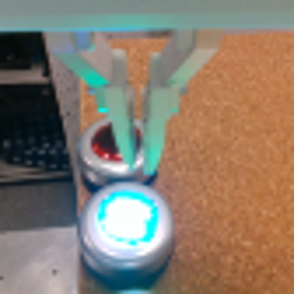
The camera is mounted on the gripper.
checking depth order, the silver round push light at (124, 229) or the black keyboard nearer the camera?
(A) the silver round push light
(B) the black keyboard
(A) the silver round push light
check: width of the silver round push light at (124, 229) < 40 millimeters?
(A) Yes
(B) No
(B) No
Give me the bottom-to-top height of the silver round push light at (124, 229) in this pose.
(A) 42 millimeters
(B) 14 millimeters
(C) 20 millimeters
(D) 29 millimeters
(A) 42 millimeters
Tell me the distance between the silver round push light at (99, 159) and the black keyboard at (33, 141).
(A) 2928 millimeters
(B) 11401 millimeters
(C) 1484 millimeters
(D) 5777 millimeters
(C) 1484 millimeters
